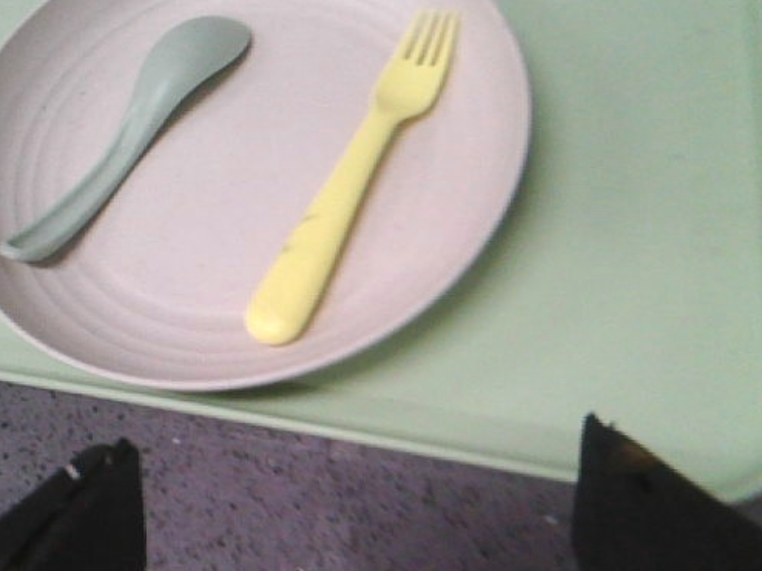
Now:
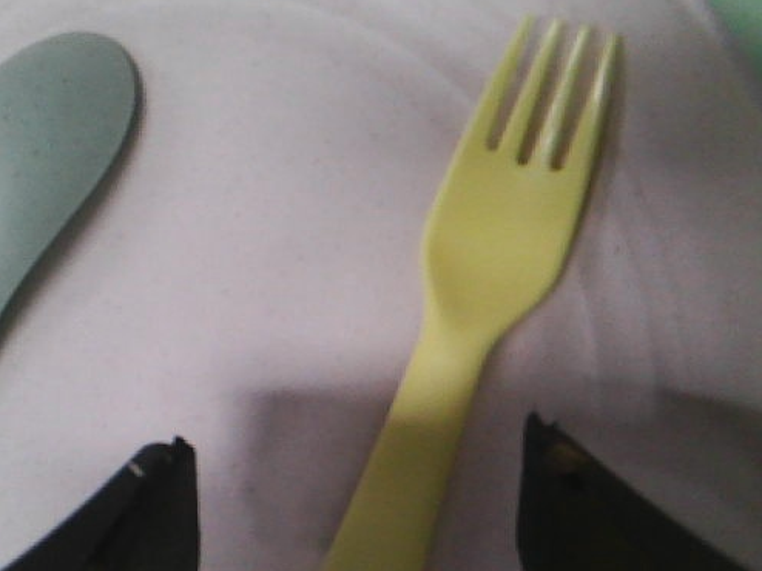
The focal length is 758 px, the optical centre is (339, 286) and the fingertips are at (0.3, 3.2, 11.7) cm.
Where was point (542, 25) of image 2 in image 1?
[428, 12]
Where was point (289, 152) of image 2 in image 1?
[317, 65]
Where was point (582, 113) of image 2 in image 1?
[443, 45]
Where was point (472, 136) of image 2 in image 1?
[397, 55]
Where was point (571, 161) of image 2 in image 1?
[439, 62]
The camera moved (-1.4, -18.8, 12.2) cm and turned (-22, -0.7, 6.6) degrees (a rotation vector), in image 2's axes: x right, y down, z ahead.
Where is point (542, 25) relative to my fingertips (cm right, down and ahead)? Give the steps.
Same point in image 1: (428, 12)
Lens distortion: small
Without the rotation = (428, 12) rotated by (22, 0.7, -6.6) degrees = (402, -406)
Disparity in y = -406 - 25 = -431 px
Pixels from centre = -406 - 286 = -692 px
Depth = (focal length × move down - pixels from centre × move ahead) / disparity = (758 × (-18.8) - (-692) × 12.2) / (-431) = (-14250.4 - (-8442.4)) / (-431) = -5808 / (-431) = 13.5 cm
Right of the camera = (x - centre x) × depth / focal length = (542 - 339) × 13.5 / 758 = 3.6 cm
Down from the camera = (y - centre y) × depth / focal length = (25 - 286) × 13.5 / 758 = -4.6 cm
Offset = (right, down, depth) - fingertips = (3.6, -4.6, 13.5) - (0.3, 3.2, 11.7) = (3.3, -7.8, 1.8) cm
Between the fingers? no
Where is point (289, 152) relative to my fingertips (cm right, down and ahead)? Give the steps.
Same point in image 1: (317, 65)
Lens distortion: small
Without the rotation = (317, 65) rotated by (22, 0.7, -6.6) degrees = (272, -306)
Disparity in y = -306 - 152 = -458 px
Pixels from centre = -306 - 286 = -592 px
Depth = (focal length × move down - pixels from centre × move ahead) / disparity = (758 × (-18.8) - (-592) × 12.2) / (-458) = (-14250.4 - (-7222.4)) / (-458) = -7028 / (-458) = 15.3 cm
Right of the camera = (x - centre x) × depth / focal length = (289 - 339) × 15.3 / 758 = -1.0 cm
Down from the camera = (y - centre y) × depth / focal length = (152 - 286) × 15.3 / 758 = -2.7 cm
Offset = (right, down, depth) - fingertips = (-1.0, -2.7, 15.3) - (0.3, 3.2, 11.7) = (-1.3, -5.9, 3.6) cm
Between the fingers? no
